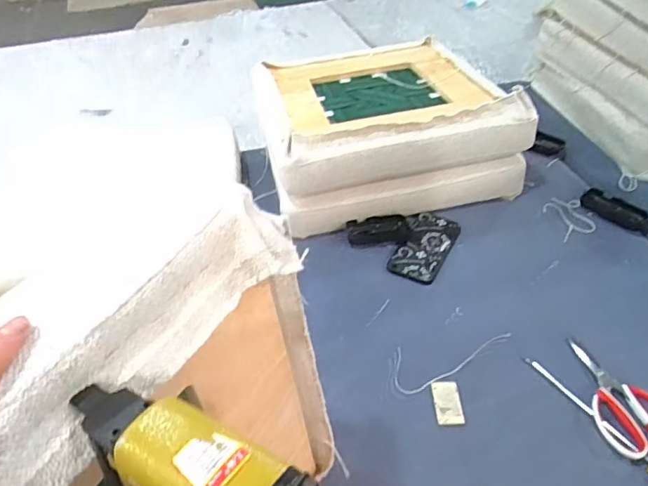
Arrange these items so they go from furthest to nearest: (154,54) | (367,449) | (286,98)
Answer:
(154,54) > (286,98) > (367,449)

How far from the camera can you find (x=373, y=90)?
3.543ft

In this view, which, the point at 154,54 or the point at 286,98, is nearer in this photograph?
the point at 286,98

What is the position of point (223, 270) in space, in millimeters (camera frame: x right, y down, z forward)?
(-70, 19, 360)

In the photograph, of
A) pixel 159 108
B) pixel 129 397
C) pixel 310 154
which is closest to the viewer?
pixel 129 397

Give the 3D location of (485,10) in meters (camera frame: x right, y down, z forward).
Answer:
(0.732, -1.056, 2.354)

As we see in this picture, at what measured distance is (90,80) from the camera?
74.93 inches

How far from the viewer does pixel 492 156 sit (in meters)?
0.940

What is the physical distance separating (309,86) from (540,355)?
68.0 cm

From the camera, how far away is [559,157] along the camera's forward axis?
1.128 meters

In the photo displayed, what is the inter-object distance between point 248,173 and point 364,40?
121.9 centimetres

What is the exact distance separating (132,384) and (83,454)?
0.043m

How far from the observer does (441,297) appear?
84.5 cm

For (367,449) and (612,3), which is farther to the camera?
(612,3)

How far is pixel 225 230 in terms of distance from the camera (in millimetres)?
352

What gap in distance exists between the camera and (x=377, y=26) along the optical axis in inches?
85.52

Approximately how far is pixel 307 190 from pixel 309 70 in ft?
1.217

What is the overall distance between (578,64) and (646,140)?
24.4 centimetres

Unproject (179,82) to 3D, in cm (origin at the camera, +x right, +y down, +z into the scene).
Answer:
(-51.9, -57.6, 183.9)

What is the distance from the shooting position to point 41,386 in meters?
0.259

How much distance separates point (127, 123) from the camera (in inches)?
63.46

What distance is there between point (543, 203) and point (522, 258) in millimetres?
166

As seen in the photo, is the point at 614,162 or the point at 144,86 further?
the point at 144,86
